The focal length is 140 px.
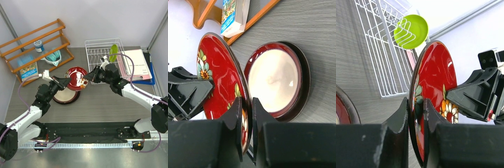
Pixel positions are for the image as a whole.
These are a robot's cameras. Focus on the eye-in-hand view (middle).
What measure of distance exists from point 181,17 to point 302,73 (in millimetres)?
552

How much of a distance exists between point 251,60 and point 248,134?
0.32m

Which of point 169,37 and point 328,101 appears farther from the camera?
point 169,37

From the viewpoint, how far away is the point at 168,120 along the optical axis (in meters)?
0.27

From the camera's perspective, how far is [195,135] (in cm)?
3.2

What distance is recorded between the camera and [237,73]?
4.91 inches

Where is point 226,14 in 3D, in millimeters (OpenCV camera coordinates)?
(-101, -281, 547)

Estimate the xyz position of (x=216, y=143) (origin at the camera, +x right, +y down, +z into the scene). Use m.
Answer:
(-0.010, 0.017, 0.039)

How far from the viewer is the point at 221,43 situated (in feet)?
0.45

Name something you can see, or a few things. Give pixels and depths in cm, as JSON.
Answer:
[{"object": "dark-rimmed plate", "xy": [305, 88], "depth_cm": 28.8}]

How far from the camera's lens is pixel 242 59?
21.37 inches

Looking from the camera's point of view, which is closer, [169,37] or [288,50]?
[288,50]

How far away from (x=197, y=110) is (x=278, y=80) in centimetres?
22.5

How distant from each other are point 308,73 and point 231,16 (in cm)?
37.8

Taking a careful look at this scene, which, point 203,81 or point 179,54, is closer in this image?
point 203,81

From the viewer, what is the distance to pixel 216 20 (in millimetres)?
611

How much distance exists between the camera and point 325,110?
0.28 metres

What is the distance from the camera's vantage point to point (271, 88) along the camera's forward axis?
396 mm
